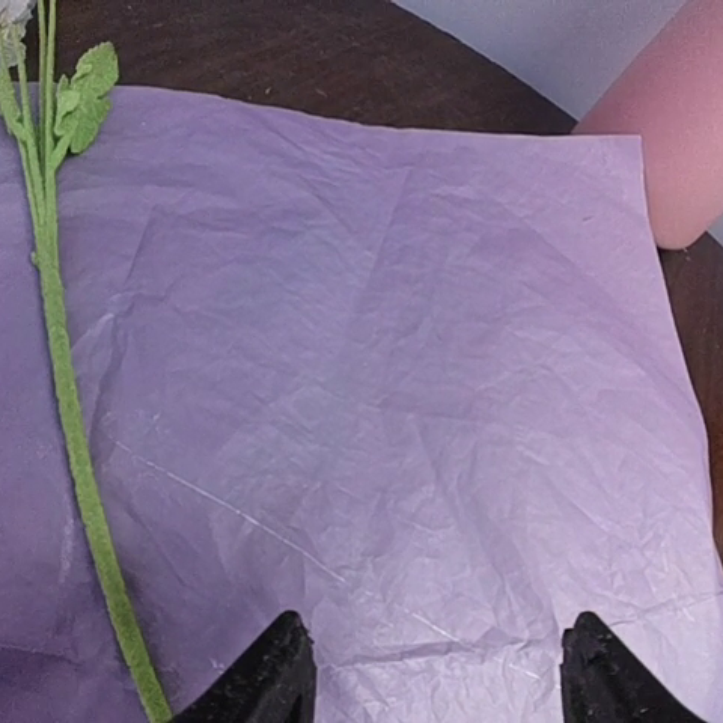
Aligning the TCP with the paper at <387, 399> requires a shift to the left.
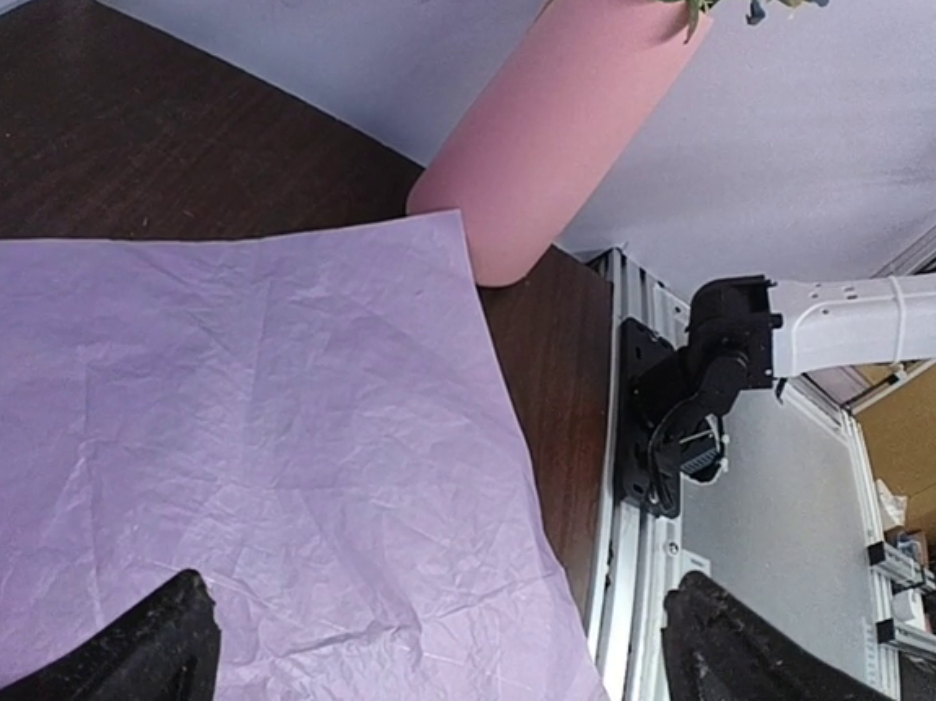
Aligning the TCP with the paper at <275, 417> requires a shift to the left.
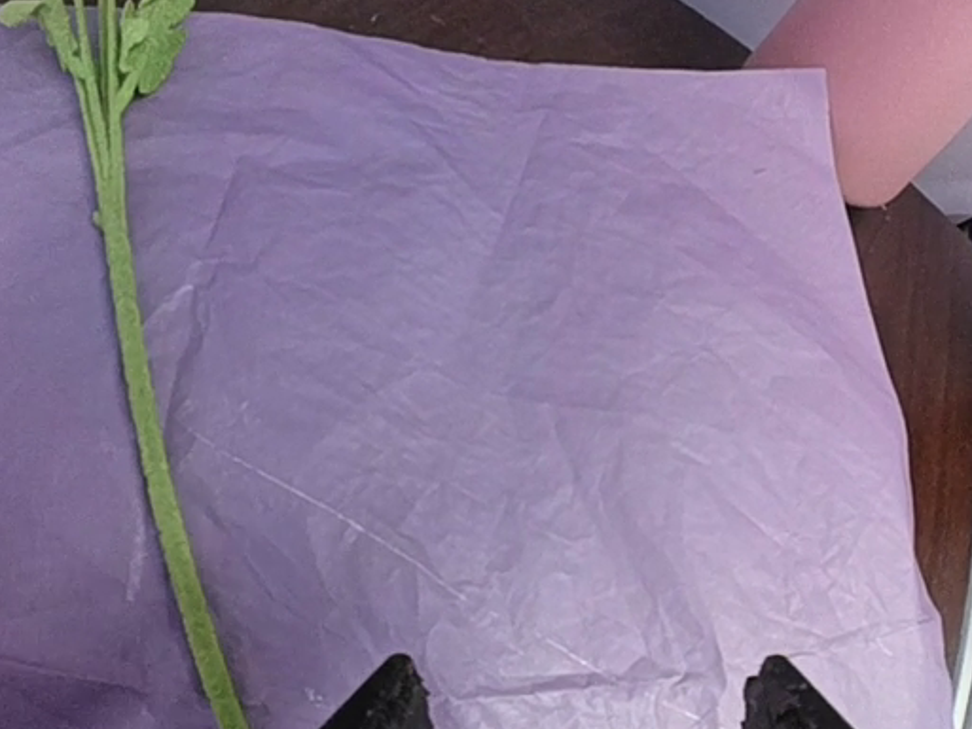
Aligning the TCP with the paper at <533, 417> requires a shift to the left.
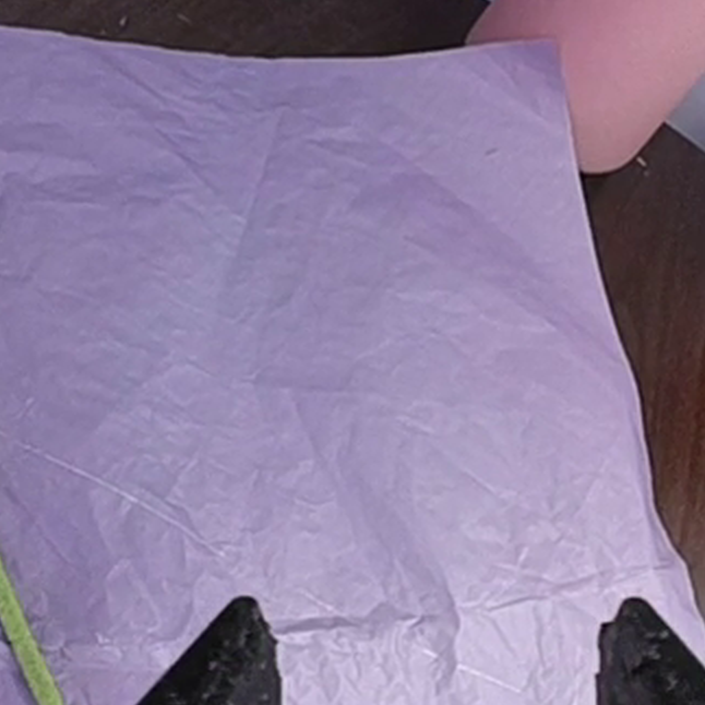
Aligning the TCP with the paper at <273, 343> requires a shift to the left.
